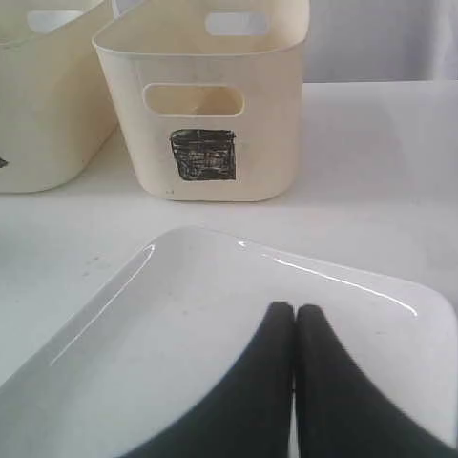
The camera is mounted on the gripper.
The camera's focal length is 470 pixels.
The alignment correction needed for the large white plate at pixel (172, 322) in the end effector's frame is 0.086 m left and 0.122 m down.
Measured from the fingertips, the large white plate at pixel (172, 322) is 0.241 m away.
